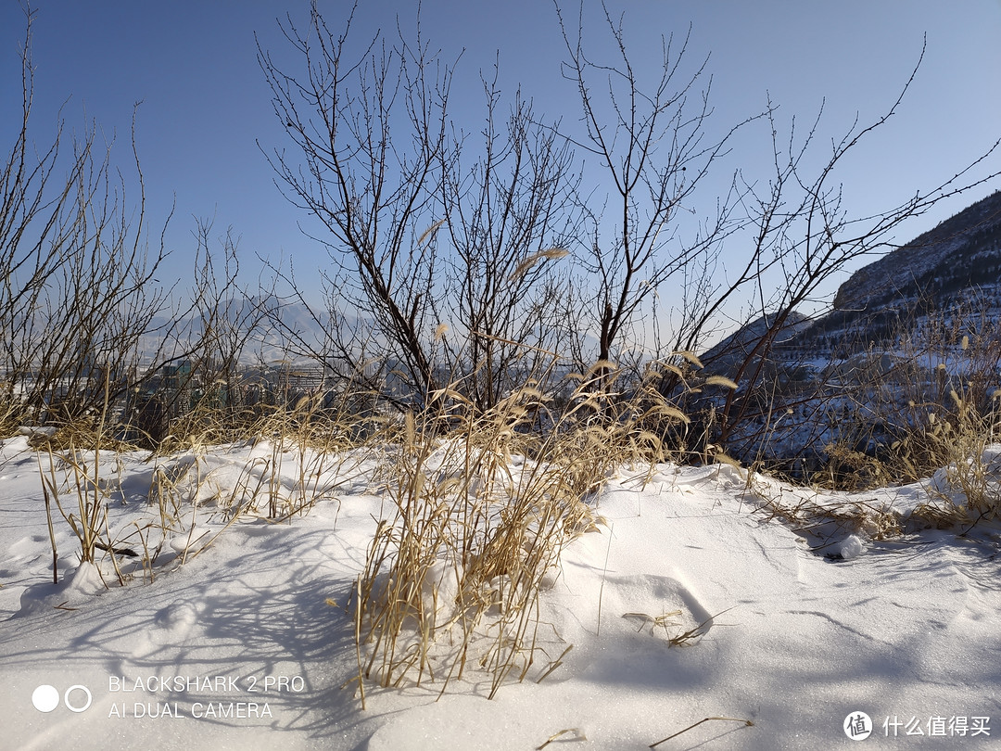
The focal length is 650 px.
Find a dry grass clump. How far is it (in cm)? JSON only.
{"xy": [488, 526], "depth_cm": 122.0}
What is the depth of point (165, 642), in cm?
101.3
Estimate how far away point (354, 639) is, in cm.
106.2
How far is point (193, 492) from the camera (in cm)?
161.2
